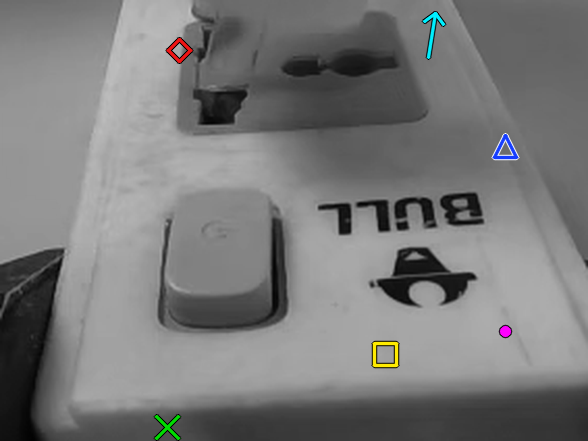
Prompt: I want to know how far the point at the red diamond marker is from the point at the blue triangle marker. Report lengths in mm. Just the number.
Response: 51

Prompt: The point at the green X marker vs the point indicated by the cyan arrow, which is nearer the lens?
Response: point at the green X marker

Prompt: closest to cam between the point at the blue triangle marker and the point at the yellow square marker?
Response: point at the yellow square marker

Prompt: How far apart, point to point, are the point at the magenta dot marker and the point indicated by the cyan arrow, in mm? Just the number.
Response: 67

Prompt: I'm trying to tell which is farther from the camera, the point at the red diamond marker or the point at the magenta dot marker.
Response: point at the red diamond marker

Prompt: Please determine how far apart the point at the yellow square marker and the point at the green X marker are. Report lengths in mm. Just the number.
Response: 21

